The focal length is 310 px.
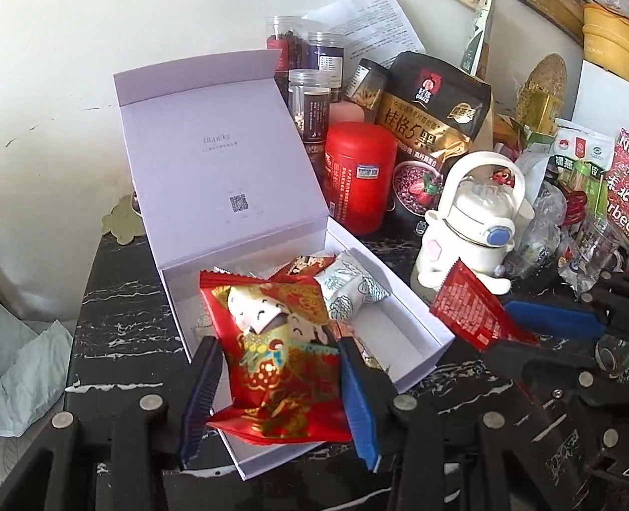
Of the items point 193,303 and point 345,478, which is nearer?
point 345,478

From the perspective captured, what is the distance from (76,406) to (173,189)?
269mm

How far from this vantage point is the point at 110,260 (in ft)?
1.282

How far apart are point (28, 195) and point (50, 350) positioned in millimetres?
342

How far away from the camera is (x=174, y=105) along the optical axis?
33.6 cm

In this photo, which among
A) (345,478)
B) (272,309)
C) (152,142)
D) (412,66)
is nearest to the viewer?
(272,309)

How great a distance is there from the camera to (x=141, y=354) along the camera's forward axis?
0.285 m

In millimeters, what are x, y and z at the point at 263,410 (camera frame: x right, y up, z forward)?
(-15, -50, 89)

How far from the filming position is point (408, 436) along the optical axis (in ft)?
0.212

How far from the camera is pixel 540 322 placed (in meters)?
0.118

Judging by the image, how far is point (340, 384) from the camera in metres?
0.103

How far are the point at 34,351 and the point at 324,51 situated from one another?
80.9 centimetres

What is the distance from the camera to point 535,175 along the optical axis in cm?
34.5

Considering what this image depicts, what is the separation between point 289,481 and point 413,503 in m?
0.221

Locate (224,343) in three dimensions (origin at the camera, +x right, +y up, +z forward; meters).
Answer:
(-0.033, -0.033, 0.107)

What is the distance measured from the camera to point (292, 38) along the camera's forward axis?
1.324 feet

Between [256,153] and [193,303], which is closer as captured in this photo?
[193,303]
